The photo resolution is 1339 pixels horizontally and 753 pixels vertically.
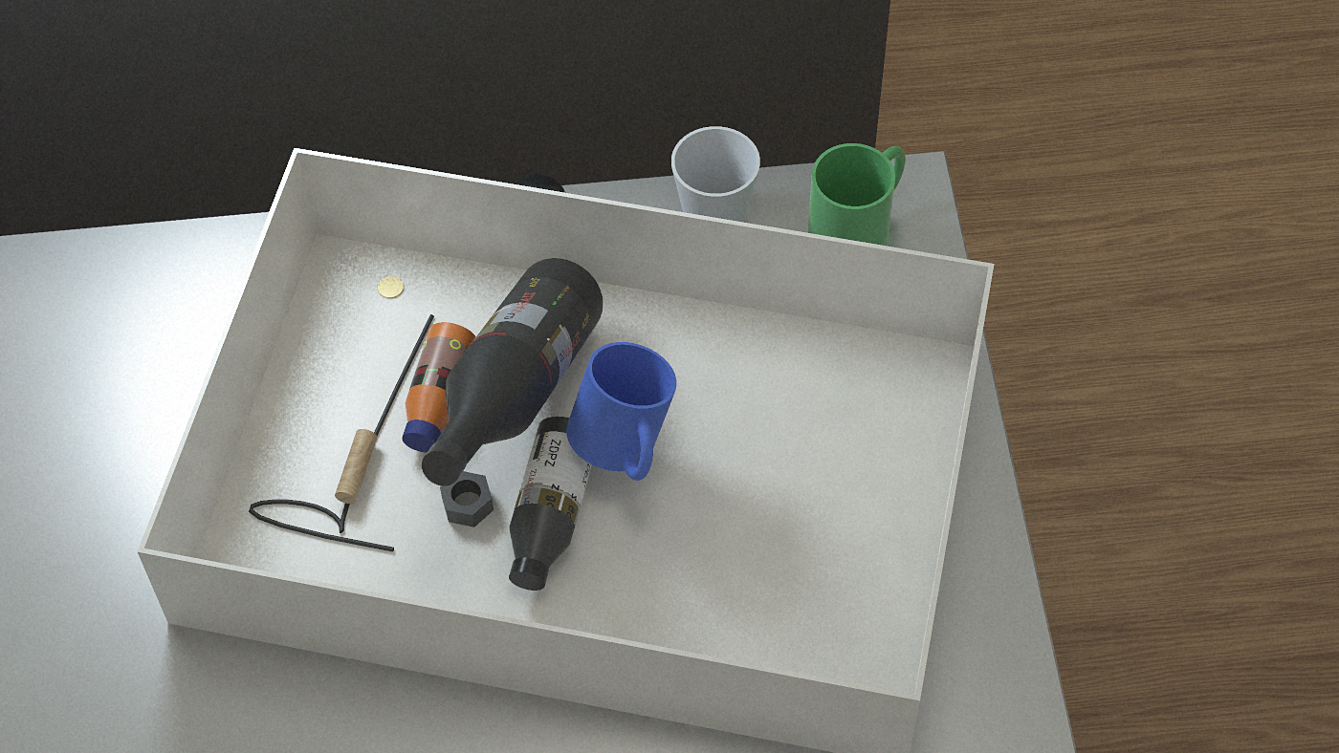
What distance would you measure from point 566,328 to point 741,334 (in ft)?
0.601

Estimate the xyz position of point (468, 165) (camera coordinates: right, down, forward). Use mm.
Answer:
(-224, -235, 2531)

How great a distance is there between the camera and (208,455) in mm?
1843

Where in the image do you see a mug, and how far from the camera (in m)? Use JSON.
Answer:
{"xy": [616, 422], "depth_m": 1.798}

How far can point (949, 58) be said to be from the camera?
2993 millimetres

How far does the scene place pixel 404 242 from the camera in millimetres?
2015

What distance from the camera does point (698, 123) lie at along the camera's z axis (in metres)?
2.512

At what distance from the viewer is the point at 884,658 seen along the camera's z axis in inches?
70.88

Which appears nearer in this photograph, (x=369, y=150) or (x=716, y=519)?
(x=716, y=519)

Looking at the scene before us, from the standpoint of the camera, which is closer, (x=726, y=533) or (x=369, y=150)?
(x=726, y=533)

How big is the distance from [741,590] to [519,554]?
0.596 ft

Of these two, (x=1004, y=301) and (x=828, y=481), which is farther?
(x=1004, y=301)

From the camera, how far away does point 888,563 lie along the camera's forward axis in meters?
1.847

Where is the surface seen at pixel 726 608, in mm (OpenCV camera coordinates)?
(46, 186, 1826)

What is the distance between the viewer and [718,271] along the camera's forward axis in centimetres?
195.0

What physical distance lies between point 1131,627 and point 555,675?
0.993 meters

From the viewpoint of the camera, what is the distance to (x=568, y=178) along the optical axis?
101.14 inches

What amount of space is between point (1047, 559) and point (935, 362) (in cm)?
70.0
